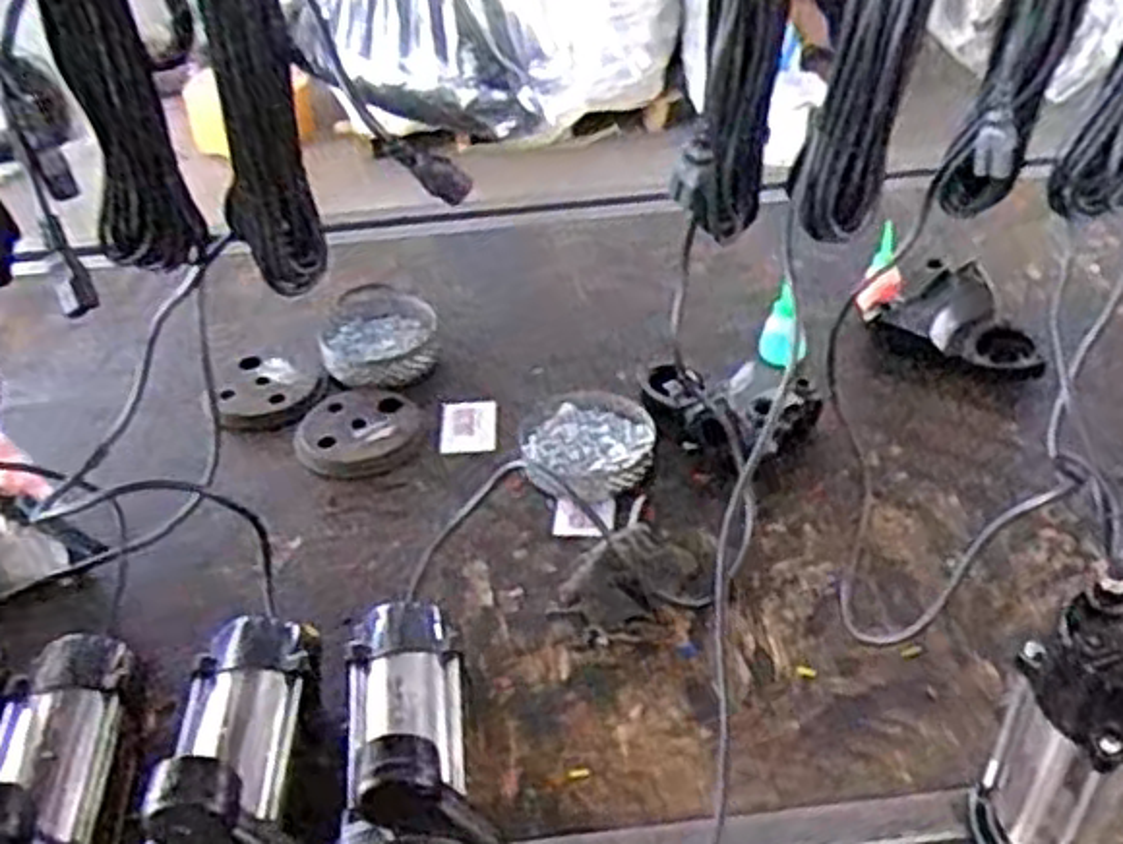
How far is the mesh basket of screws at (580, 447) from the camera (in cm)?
113.3
